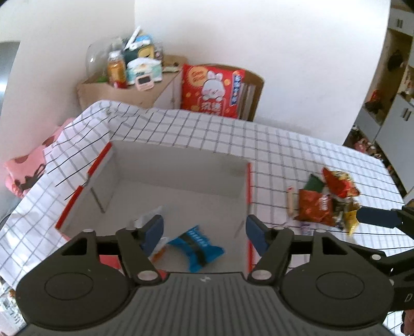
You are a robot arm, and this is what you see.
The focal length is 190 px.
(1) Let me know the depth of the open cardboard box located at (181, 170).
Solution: 37.5cm
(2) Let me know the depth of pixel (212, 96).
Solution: 101.0cm
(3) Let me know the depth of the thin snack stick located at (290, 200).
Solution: 40.5cm
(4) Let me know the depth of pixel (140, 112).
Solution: 62.2cm
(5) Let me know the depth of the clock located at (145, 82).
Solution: 67.6cm
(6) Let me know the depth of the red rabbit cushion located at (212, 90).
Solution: 99.5cm
